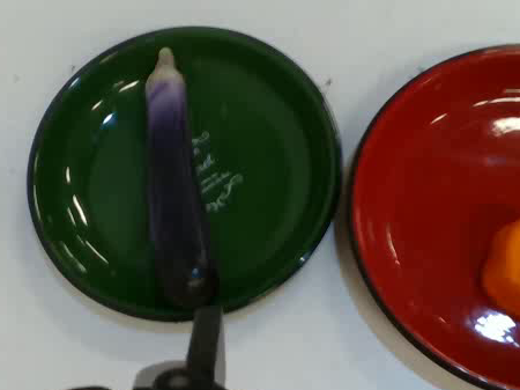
the purple eggplant width (real): 32 mm.
est. distance the purple eggplant at [179, 226] to the green plate at [266, 145]: 102 mm.
the green plate distance from viewpoint: 518 mm.
